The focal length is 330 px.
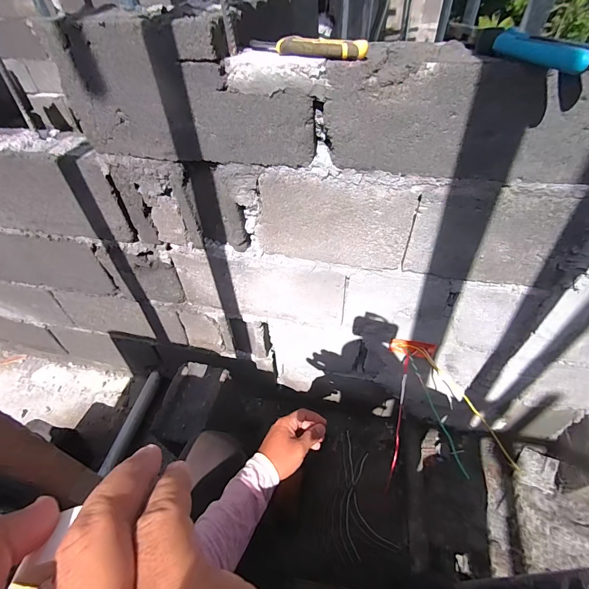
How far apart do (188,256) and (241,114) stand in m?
0.348

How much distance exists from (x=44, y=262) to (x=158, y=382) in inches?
20.93

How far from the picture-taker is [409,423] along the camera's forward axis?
1.035 m

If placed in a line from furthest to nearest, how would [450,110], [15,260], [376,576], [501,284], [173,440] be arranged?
[15,260] > [376,576] > [173,440] > [501,284] > [450,110]

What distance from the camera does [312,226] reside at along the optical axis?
2.000 feet

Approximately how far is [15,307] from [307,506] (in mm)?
1123

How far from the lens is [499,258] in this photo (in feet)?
1.899

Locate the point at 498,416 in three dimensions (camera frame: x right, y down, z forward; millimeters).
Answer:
(590, 353, 952)

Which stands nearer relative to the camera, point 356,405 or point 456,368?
point 456,368

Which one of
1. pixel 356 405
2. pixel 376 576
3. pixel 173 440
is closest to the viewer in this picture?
pixel 173 440

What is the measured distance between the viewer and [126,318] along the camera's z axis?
3.236 ft

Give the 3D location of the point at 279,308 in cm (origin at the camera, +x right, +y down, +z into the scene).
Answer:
(-3.6, 3.4, 80.9)

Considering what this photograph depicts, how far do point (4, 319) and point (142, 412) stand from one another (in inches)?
24.51

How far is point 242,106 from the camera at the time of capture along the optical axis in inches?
18.92

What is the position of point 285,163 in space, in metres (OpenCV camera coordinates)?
(-0.015, -0.212, 0.533)

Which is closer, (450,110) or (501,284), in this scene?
(450,110)

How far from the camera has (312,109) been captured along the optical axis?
1.536 feet

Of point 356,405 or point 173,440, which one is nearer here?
point 173,440

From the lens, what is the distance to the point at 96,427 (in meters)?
1.151

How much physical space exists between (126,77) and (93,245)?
1.394 feet

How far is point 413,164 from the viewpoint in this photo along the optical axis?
491 millimetres

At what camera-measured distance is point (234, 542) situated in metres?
0.413

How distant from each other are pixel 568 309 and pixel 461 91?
47.5 cm
